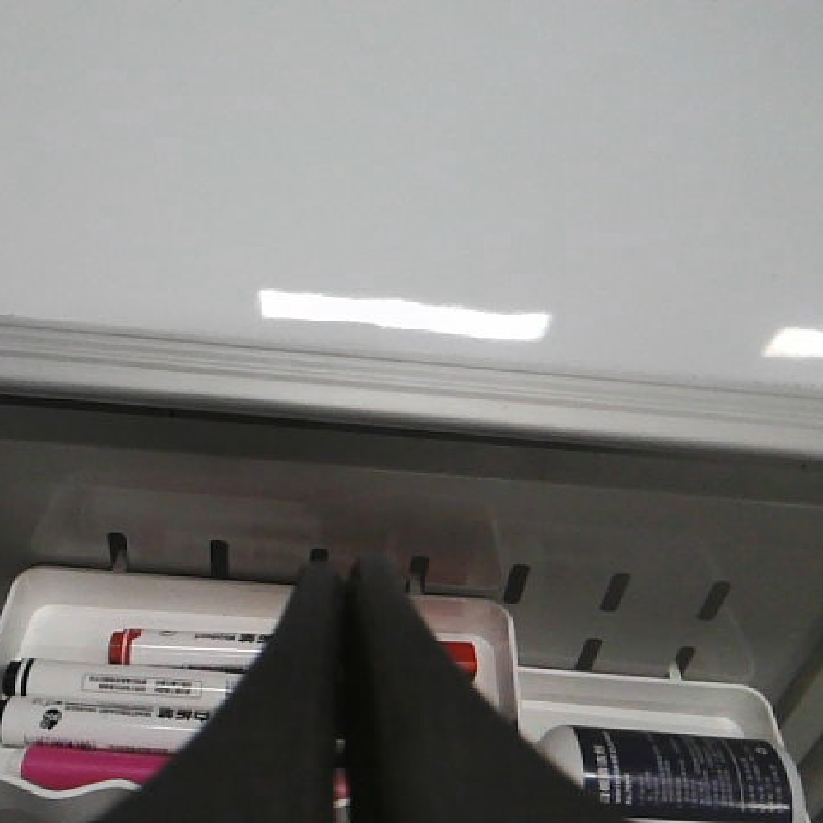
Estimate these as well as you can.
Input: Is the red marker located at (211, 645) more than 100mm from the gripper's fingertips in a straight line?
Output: yes
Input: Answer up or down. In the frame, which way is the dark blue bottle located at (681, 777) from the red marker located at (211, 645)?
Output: down
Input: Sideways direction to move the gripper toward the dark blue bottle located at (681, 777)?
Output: right
